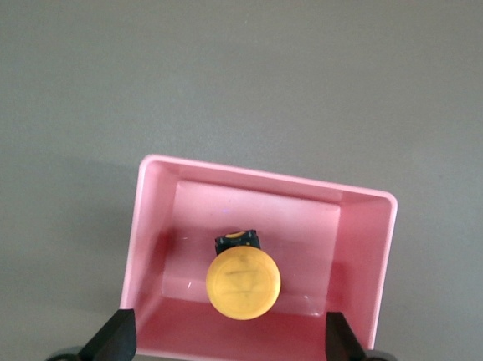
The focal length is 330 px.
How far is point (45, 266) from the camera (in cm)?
23.6
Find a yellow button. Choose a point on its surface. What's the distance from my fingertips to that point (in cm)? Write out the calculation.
Where the fingertips would meet: pixel (233, 319), depth ≈ 16.4 cm
Yellow button: pixel (243, 285), depth ≈ 16.6 cm
Ahead = object depth - fingertip depth = 16.6 - 16.4 = 0.2 cm
Right of the fingertips ≈ 0.5 cm
Down from the fingertips ≈ -1.7 cm
Total distance = √(ahead² + right² + down²) = √(0.2² + 0.5² + (-1.7)²) = 1.8 cm
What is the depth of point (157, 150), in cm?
23.9
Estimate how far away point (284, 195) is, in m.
0.246
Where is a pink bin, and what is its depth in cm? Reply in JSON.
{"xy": [152, 251], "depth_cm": 20.3}
